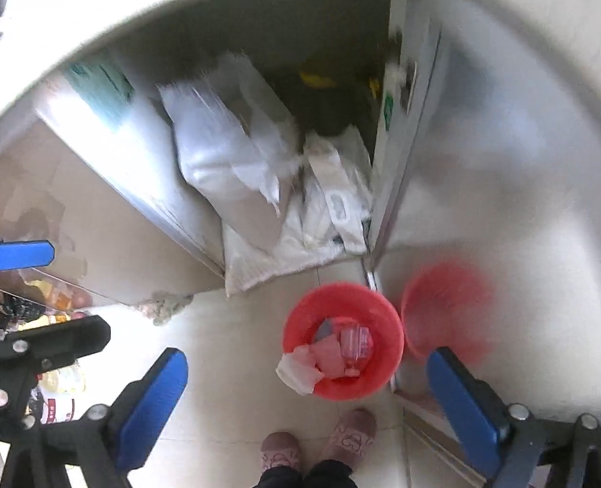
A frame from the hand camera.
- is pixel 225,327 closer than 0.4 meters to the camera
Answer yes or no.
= No
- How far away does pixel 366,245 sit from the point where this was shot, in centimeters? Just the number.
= 62.8
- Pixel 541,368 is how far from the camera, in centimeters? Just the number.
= 11.8
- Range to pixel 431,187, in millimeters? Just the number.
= 266
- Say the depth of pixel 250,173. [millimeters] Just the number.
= 439
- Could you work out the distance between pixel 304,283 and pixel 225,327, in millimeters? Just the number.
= 252
